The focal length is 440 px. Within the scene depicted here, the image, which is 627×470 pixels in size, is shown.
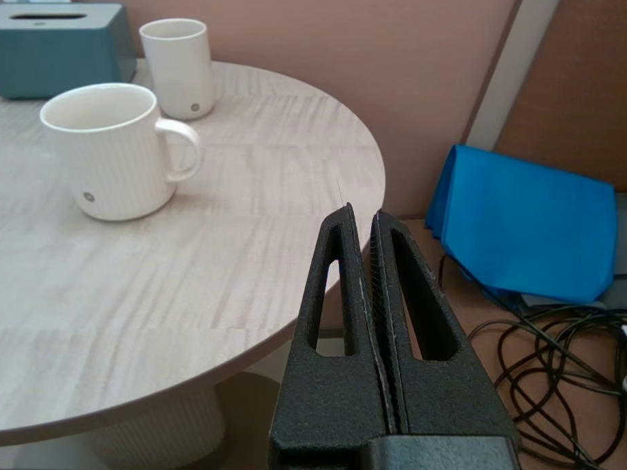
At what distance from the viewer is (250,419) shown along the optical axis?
92.3 cm

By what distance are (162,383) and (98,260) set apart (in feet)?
0.47

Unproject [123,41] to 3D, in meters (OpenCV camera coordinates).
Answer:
(-0.257, -0.263, 0.606)

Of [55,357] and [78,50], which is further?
[78,50]

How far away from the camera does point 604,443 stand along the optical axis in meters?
0.53

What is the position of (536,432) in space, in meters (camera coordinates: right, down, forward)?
(0.284, 0.252, 0.539)

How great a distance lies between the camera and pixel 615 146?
2.419 ft

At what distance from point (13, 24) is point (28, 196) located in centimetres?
25.9

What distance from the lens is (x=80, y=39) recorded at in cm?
54.6

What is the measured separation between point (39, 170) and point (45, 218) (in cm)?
8.7

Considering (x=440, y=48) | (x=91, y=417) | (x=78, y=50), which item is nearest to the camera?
(x=91, y=417)

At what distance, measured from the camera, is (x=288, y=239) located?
38.3 centimetres

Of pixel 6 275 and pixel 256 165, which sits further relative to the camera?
pixel 256 165

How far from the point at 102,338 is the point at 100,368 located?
24 mm

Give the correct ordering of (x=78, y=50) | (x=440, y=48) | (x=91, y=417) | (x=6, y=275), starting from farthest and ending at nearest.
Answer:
(x=440, y=48) → (x=78, y=50) → (x=6, y=275) → (x=91, y=417)

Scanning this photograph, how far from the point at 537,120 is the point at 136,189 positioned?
25.61 inches

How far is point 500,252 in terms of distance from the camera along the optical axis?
68.5 centimetres

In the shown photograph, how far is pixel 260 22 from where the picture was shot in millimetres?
696

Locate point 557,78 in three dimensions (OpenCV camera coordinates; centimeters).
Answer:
(38.7, -24.9, 67.5)

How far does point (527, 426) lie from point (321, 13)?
661mm

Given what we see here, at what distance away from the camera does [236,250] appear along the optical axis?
37.5 centimetres

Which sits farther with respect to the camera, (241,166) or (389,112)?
(389,112)

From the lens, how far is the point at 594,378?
596 millimetres
